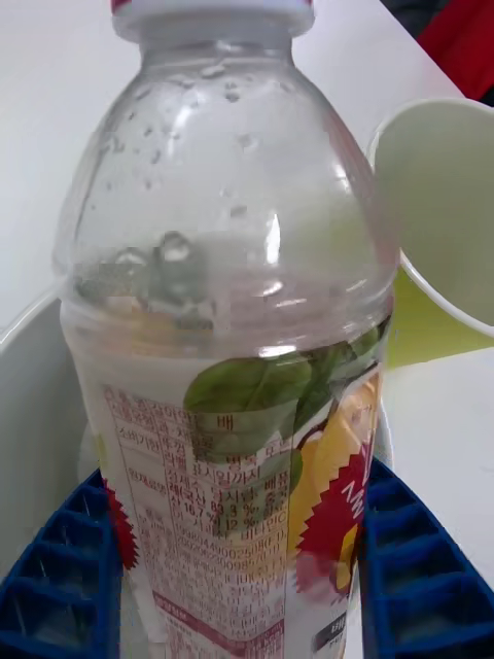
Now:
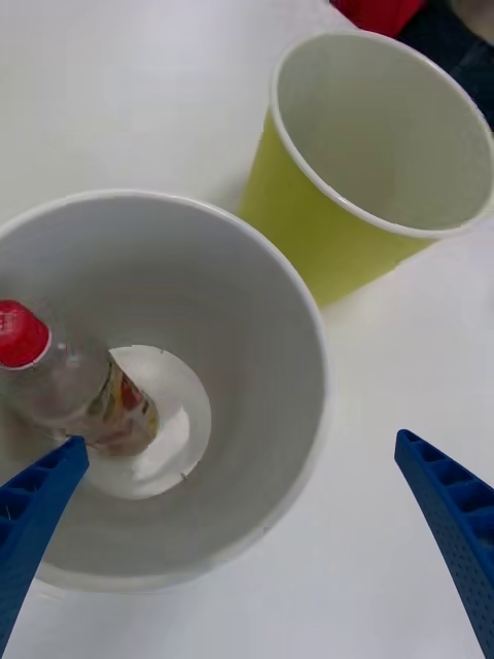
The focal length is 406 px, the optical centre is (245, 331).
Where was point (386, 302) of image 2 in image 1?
[438, 372]
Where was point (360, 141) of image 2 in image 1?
[443, 207]
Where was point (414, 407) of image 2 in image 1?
[452, 492]
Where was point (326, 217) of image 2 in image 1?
[406, 299]
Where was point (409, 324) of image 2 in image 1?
[459, 400]
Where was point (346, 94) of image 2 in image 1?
[439, 159]
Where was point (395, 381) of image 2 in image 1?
[436, 460]
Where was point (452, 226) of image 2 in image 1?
out of view
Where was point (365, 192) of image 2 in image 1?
[438, 258]
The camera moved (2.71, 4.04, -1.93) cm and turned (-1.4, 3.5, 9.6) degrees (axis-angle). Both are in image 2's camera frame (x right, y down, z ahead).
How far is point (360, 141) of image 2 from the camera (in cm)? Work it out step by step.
Same point in image 1: (443, 207)
Lens distortion: small
With the camera's turn undone = (443, 207) rotated by (1.4, -3.5, -9.6) degrees = (391, 171)
Parallax in x = 391 - 360 = 31 px
Pixels from centre = 391 - 245 = 146 px
Depth = (focal length · move right - pixels from centre · move ahead) / parallax = (406 · 2.71 - 146 · (-1.93)) / 31 = (1100.26 - (-281.78)) / 31 = 1382.04 / 31 = 44.6 cm
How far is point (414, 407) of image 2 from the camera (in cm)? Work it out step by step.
Same point in image 1: (452, 492)
Lens distortion: small
With the camera's turn undone = (452, 492) rotated by (1.4, -3.5, -9.6) degrees = (442, 443)
Parallax in y = 443 - 407 = 36 px
Pixels from centre = 443 - 331 = 112 px
Depth = (focal length · move down - pixels from centre · move ahead) / parallax = (406 · 4.04 - 112 · (-1.93)) / 36 = (1640.24 - (-216.16)) / 36 = 1856.4 / 36 = 51.6 cm
